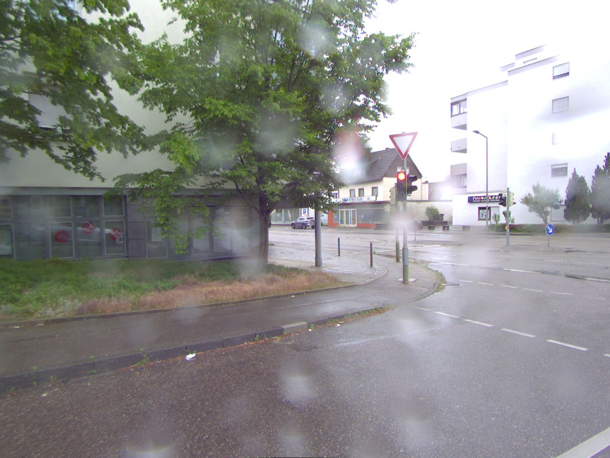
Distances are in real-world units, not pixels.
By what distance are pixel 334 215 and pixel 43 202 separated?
4802 cm

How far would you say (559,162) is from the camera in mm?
33549

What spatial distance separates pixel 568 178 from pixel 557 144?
15.6 feet

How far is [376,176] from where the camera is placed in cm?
5152

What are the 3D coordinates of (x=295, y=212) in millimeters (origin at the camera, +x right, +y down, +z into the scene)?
(-1729, -2779, 65433)

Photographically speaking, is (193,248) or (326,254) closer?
(193,248)

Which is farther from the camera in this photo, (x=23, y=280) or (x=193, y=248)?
(x=193, y=248)

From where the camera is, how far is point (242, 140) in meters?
7.62

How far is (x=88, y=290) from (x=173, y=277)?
1.74m

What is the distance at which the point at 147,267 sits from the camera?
28.3ft

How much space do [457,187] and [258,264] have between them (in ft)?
132

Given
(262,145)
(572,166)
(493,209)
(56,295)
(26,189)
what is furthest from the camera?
(493,209)

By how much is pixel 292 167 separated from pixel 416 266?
7209 mm

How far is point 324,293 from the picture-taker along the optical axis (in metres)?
8.36

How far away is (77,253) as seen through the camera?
10.3 m

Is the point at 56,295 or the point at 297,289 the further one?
the point at 297,289

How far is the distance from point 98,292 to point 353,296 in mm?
4879

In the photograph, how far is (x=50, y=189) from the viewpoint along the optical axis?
32.8 feet

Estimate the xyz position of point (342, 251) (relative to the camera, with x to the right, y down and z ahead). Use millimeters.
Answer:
(2064, 1191, 20804)

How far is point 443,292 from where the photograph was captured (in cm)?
954

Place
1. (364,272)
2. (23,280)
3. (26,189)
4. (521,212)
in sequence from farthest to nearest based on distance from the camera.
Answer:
(521,212), (364,272), (26,189), (23,280)

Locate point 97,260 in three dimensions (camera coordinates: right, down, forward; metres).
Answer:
(-5.26, 0.76, 9.38)

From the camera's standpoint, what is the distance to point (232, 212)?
13124mm
